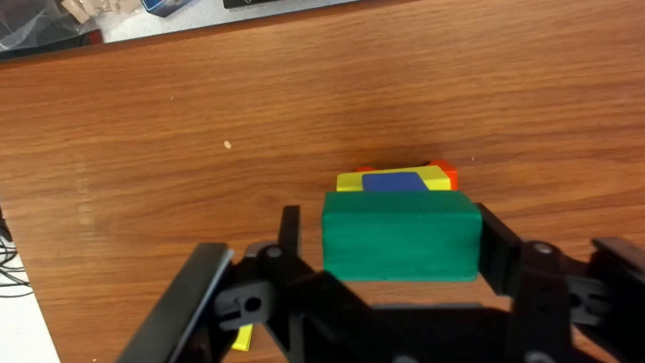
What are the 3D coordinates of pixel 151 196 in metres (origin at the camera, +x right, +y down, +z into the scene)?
(-0.133, 0.011, 0.286)

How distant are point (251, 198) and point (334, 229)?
0.15m

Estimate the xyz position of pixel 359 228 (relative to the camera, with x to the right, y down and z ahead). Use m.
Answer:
(0.014, 0.018, 0.143)

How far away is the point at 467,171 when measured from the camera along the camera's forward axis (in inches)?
10.37

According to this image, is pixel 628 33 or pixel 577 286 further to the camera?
pixel 628 33

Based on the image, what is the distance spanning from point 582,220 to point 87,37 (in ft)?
3.80

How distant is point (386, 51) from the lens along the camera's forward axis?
24.5cm

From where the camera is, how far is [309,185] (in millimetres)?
275

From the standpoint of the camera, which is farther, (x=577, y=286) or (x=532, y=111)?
(x=532, y=111)

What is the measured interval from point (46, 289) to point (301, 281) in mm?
324

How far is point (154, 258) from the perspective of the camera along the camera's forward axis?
11.86 inches

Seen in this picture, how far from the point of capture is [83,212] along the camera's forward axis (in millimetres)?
294

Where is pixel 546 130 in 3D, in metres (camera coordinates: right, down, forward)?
(0.152, -0.035, 0.252)

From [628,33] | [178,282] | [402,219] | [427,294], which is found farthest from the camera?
[427,294]

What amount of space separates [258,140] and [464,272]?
0.17 meters

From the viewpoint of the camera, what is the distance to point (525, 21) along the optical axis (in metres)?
0.23

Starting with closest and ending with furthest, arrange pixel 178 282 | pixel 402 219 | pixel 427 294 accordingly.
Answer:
pixel 178 282 < pixel 402 219 < pixel 427 294

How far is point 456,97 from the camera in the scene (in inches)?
9.85

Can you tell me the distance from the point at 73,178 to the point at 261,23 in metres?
0.19

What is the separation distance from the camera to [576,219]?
267 millimetres

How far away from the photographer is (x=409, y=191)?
16.2cm

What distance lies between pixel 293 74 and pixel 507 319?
0.672 feet

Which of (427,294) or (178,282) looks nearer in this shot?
(178,282)
